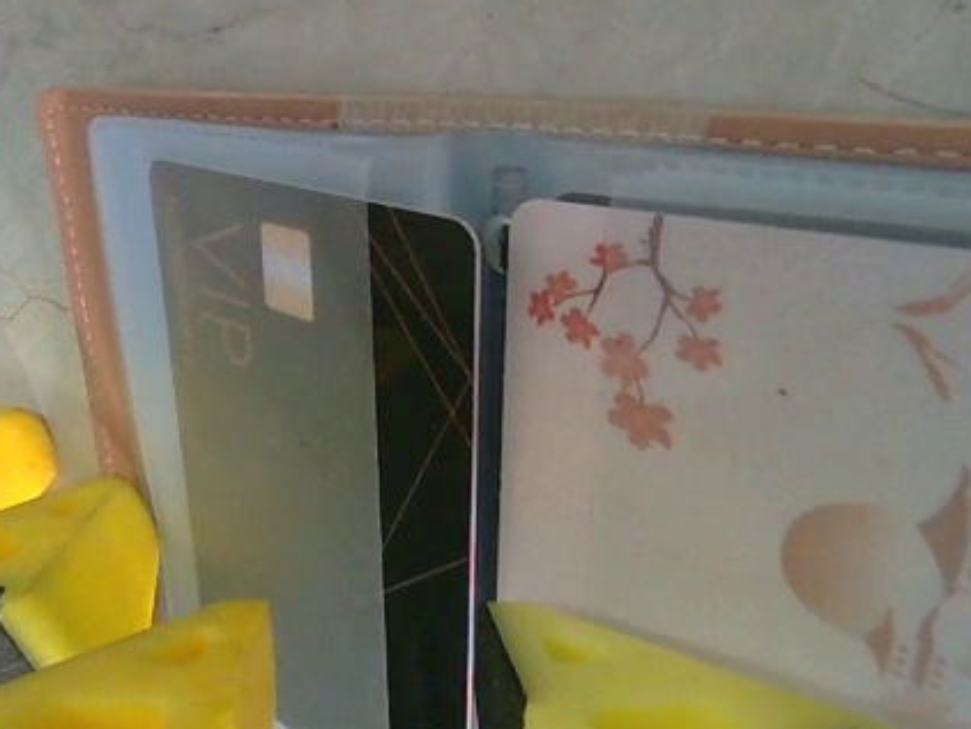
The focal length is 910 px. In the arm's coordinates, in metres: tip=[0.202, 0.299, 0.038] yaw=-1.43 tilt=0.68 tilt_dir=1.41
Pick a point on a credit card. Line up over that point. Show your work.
Credit card: pixel (419, 490)
Where the gripper would land: (462, 575)
Gap right in the picture ≈ -0.006 m
Gap up in the picture ≈ 0.010 m
Picture right, in the arm's axes = (cos(yaw), sin(yaw)) = (cos(-1.43), sin(-1.43)) = (0.140, -0.990)
Picture up, in the arm's axes = (-sin(yaw), cos(yaw)) = (0.990, 0.140)
Move = gap right × picture right + gap up × picture up = -0.006 × (0.140, -0.990) + 0.010 × (0.990, 0.140) = (0.009, 0.007) m
Target = tip + move = (0.202, 0.299) + (0.009, 0.007) = (0.211, 0.306) m
Length of the move = √(0.009² + 0.007²) = 0.011 m
Lined up before the move (within 0.02 m)? 0.011 < 0.02, so yes
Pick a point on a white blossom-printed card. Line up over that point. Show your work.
White blossom-printed card: pixel (788, 490)
Where the gripper would land: (462, 575)
Gap right in the picture ≈ 0.032 m
Gap up in the picture ≈ 0.020 m
Picture right, in the arm's axes = (cos(yaw), sin(yaw)) = (cos(-1.43), sin(-1.43)) = (0.140, -0.990)
Picture up, in the arm's axes = (-sin(yaw), cos(yaw)) = (0.990, 0.140)
Move = gap right × picture right + gap up × picture up = 0.032 × (0.140, -0.990) + 0.020 × (0.990, 0.140) = (0.024, -0.029) m
Target = tip + move = (0.202, 0.299) + (0.024, -0.029) = (0.226, 0.270) m
Length of the move = √(0.024² + (-0.029)²) = 0.038 m
Lined up before the move (within 0.02 m)? 0.038 ≥ 0.02, so no
